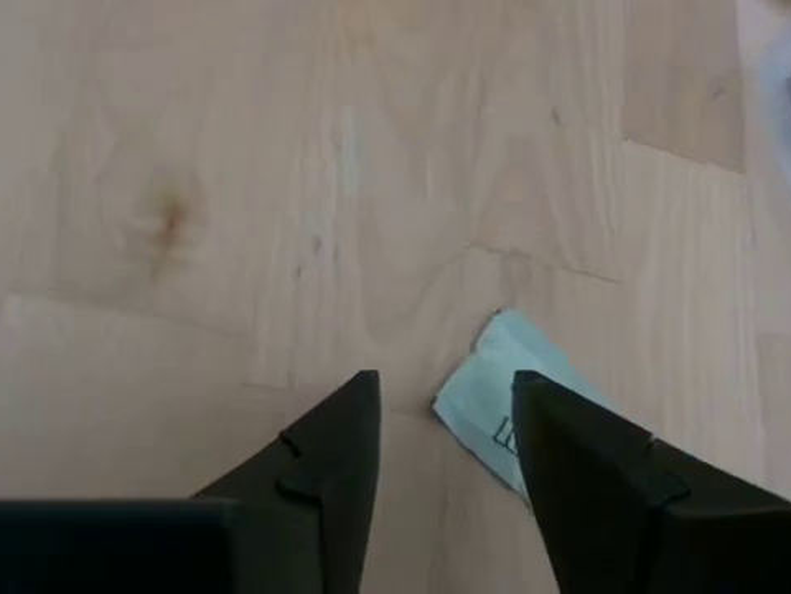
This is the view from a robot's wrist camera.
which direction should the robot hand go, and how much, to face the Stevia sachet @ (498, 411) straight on 1.4 centimeters right and 1.3 centimeters down, roughly.
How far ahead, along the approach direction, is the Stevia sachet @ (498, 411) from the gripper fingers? About 1.2 centimeters, forward only.
